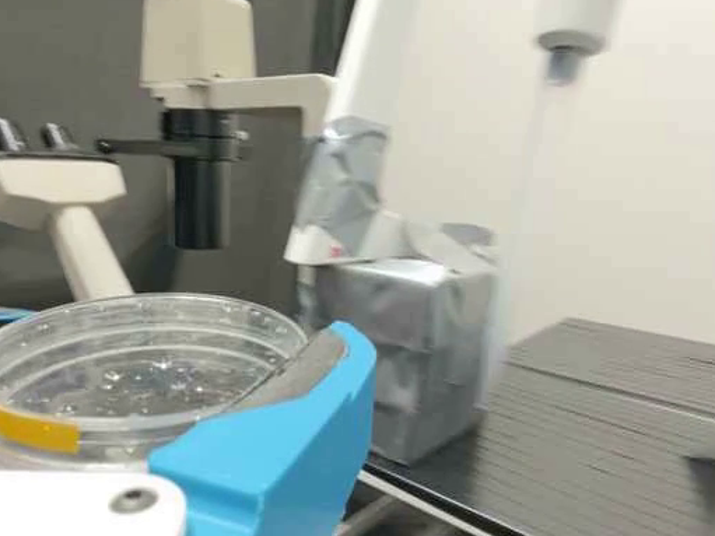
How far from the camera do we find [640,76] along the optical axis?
2.650ft

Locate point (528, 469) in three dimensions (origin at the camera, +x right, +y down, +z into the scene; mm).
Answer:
(105, 124, 393)

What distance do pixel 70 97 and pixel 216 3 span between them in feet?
1.700

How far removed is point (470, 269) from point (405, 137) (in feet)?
2.343

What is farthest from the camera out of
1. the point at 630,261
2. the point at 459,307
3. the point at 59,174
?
the point at 630,261

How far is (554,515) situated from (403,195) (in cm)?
78.9

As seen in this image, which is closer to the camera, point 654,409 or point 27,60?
point 654,409

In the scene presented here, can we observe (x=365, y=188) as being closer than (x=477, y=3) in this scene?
Yes

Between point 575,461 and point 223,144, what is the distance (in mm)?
331

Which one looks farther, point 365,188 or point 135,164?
point 135,164

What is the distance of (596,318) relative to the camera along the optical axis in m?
0.854

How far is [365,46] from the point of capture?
371mm

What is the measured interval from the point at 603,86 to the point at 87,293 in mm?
677

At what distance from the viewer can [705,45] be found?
755 mm

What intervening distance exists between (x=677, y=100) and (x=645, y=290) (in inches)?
9.16

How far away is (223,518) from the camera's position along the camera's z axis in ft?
0.227

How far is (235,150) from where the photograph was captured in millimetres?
496

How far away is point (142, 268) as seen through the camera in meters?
0.975

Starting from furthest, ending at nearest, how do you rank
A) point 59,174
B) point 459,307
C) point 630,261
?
point 630,261
point 59,174
point 459,307

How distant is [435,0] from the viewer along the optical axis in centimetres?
100.9

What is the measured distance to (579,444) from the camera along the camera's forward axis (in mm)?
432

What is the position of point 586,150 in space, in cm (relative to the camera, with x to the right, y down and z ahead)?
(30.4, -15.6, 85.8)

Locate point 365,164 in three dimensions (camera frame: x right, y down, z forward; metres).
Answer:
(0.005, -0.063, 0.382)
